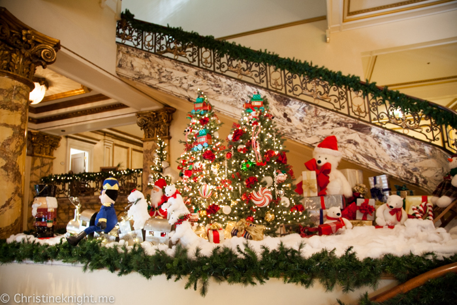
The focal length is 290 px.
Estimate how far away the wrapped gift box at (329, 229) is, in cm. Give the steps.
Edge pixels: (318, 230), (343, 225)
Real size ≈ 40.4 cm
Size in pixels = sqrt((343 - 318)^2 + (230 - 225)^2) = 25 px
Depth = focal length * real size / size in pixels = 290 * 40.4 / 25 = 468.6 cm
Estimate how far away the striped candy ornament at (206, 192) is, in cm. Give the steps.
Edge pixels: (205, 183), (205, 198)
Real size ≈ 24.4 cm
Size in pixels = 198 - 183 = 15 px
Depth = focal length * real size / size in pixels = 290 * 24.4 / 15 = 471.7 cm
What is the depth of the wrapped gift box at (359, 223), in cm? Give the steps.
Edge pixels: (350, 222), (372, 221)
Real size ≈ 37.9 cm
Size in pixels = sqrt((372 - 350)^2 + (222 - 221)^2) = 22 px
Depth = focal length * real size / size in pixels = 290 * 37.9 / 22 = 499.6 cm
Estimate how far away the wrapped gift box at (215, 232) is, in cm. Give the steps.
Edge pixels: (215, 222), (215, 243)
Real size ≈ 28.5 cm
Size in pixels = 243 - 222 = 21 px
Depth = focal length * real size / size in pixels = 290 * 28.5 / 21 = 393.6 cm
